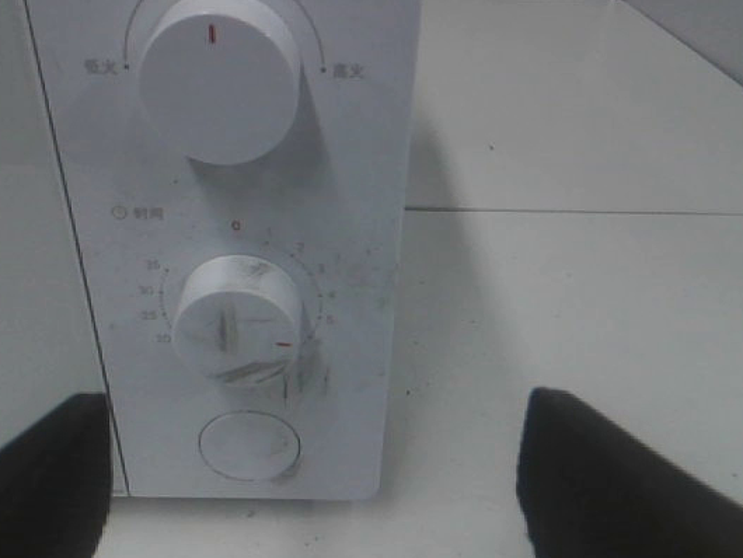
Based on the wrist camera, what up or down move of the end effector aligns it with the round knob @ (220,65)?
up by 6 cm

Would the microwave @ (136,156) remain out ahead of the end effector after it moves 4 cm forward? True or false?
true

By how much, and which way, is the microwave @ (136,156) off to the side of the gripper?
left by 5 cm

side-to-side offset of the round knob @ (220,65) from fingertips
left by 2 cm

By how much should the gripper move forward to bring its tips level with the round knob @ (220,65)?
6 cm

